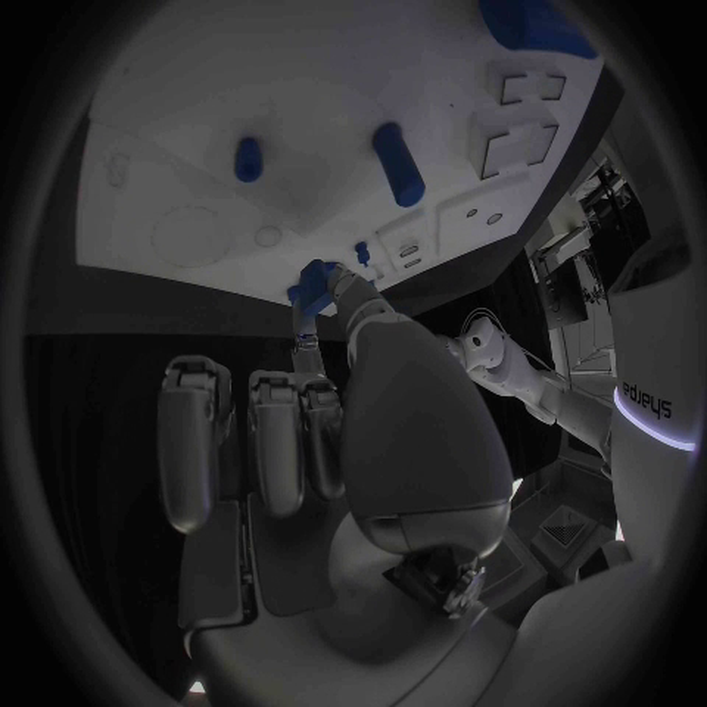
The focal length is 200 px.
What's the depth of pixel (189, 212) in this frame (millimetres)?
90
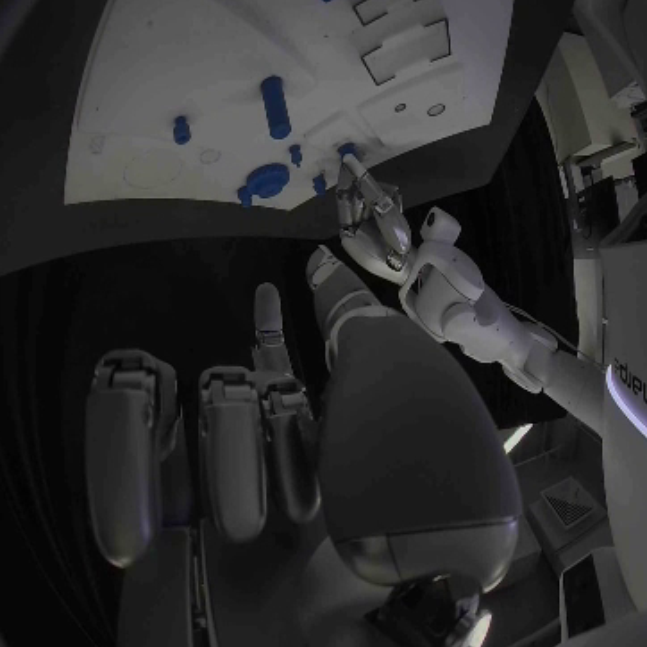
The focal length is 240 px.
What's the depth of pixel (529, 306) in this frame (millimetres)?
977
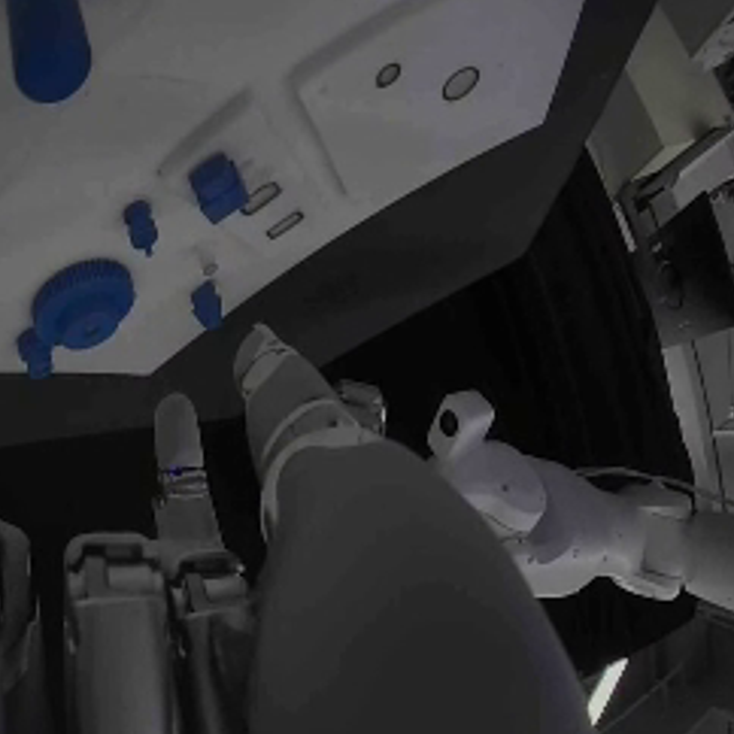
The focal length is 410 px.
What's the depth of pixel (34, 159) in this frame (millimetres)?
115
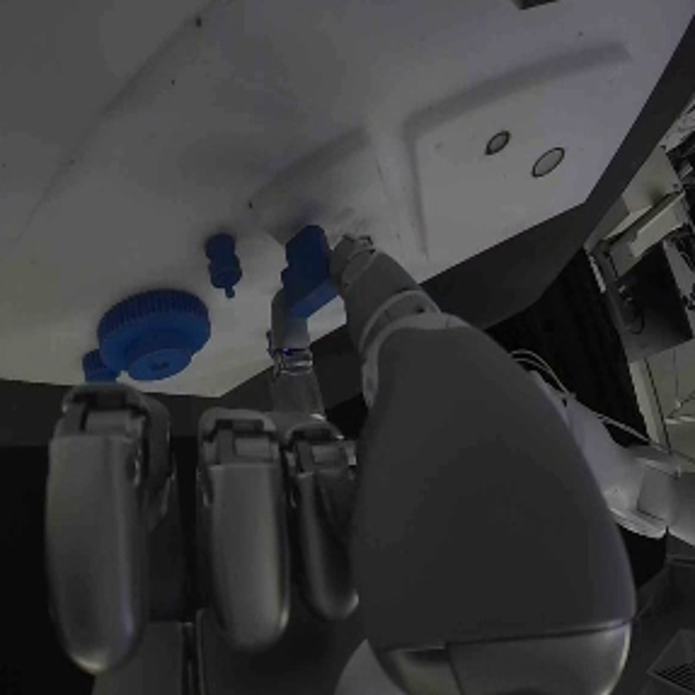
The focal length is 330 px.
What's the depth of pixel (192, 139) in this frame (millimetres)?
88
